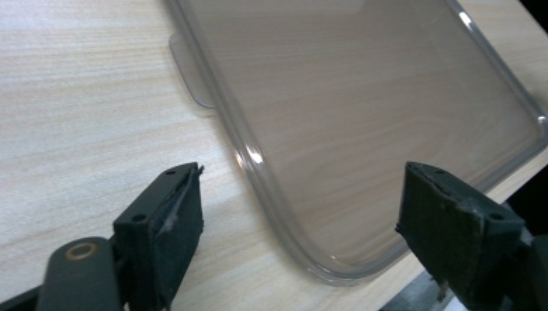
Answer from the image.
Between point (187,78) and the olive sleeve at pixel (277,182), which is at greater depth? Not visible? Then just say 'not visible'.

not visible

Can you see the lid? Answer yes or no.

Yes

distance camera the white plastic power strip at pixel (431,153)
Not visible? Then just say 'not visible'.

not visible

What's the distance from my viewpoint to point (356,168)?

17 cm

